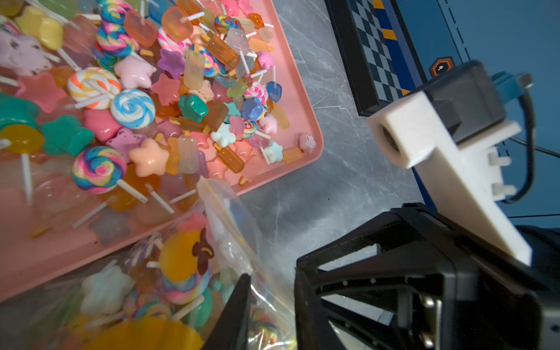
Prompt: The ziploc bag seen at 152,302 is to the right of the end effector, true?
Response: no

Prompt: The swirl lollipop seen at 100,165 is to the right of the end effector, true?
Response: no

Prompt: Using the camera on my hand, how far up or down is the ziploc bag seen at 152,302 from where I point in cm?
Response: down 1.9 cm

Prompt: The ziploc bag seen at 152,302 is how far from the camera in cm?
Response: about 10.6 cm

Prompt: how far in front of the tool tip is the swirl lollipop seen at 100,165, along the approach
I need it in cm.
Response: about 4.4 cm

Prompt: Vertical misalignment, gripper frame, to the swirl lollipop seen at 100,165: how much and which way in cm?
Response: up 3.8 cm

